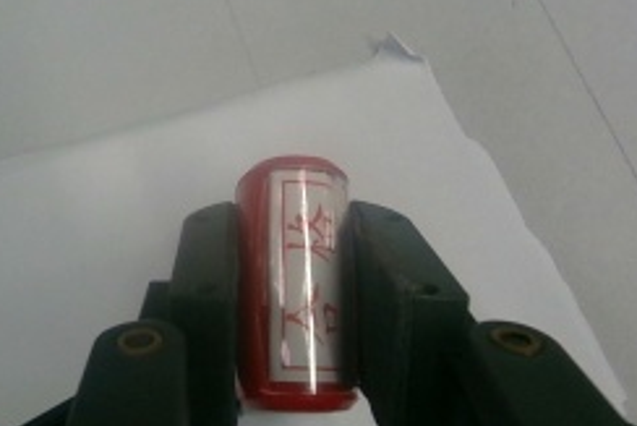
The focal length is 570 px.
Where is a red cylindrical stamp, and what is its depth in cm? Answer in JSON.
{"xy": [291, 194], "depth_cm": 9.6}
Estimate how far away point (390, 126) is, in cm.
15.4
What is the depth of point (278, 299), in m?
0.090
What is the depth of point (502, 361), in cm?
6.6
